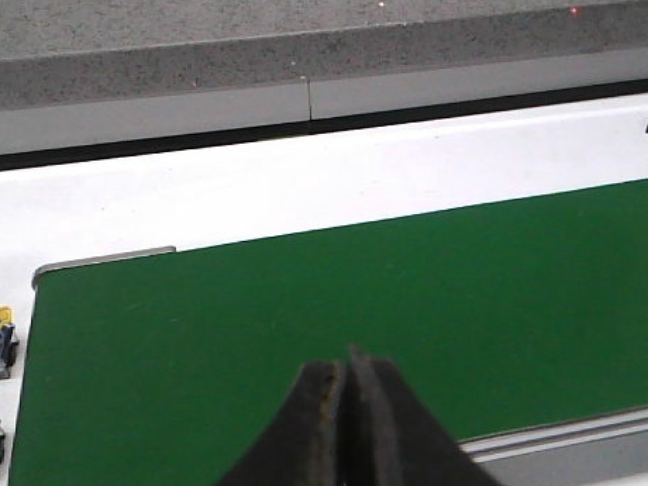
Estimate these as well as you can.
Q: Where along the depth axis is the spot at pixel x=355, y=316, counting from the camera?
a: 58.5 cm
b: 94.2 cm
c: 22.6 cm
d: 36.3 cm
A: d
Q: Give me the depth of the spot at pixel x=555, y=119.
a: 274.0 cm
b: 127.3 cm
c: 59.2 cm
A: c
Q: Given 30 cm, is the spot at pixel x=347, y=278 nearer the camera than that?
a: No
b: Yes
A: a
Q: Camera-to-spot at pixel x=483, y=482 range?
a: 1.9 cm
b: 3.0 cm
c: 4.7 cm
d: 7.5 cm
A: d
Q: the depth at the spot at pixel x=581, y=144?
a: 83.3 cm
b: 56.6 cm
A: b
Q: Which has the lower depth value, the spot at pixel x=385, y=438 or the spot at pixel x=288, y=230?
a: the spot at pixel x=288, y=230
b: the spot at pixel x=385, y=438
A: b
